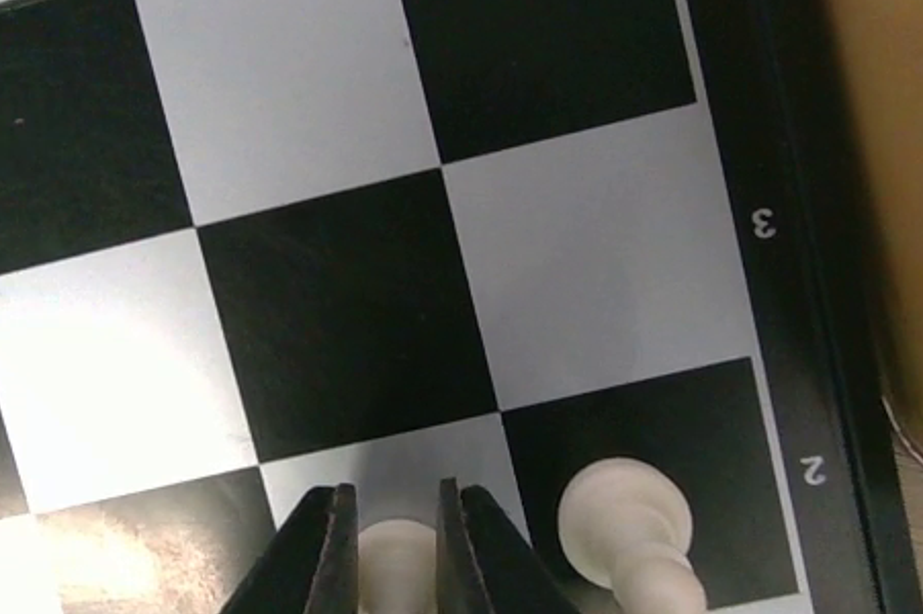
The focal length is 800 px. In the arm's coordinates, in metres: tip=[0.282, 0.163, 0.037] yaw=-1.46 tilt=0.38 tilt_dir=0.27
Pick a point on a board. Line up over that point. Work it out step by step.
Board: pixel (234, 132)
Where the gripper would land: (396, 531)
Gap right in the image ~ -0.021 m
Gap up in the image ~ 0.048 m
Image right, in the arm's axes = (cos(yaw), sin(yaw)) = (cos(-1.46), sin(-1.46)) = (0.111, -0.994)
Image up, in the arm's axes = (-sin(yaw), cos(yaw)) = (0.994, 0.111)
Move = gap right * image right + gap up * image up = -0.021 * (0.111, -0.994) + 0.048 * (0.994, 0.111) = (0.045, 0.026) m
Target = tip + move = (0.282, 0.163) + (0.045, 0.026) = (0.327, 0.189) m
Length of the move = sqrt(0.045**2 + 0.026**2) = 0.052 m
Lined up before the move (within 0.02 m)? 0.052 >= 0.02, so no
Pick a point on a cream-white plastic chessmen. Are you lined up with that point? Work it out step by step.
Cream-white plastic chessmen: pixel (625, 516)
Where the gripper would land: (396, 531)
Gap right in the image ~ 0.027 m
Gap up in the image ~ 0.003 m
Image right, in the arm's axes = (cos(yaw), sin(yaw)) = (cos(-1.46), sin(-1.46)) = (0.111, -0.994)
Image up, in the arm's axes = (-sin(yaw), cos(yaw)) = (0.994, 0.111)
Move = gap right * image right + gap up * image up = 0.027 * (0.111, -0.994) + 0.003 * (0.994, 0.111) = (0.006, -0.027) m
Target = tip + move = (0.282, 0.163) + (0.006, -0.027) = (0.288, 0.136) m
Length of the move = sqrt(0.006**2 + (-0.027)**2) = 0.028 m
Lined up (within 0.02 m)? 0.028 >= 0.02, so no
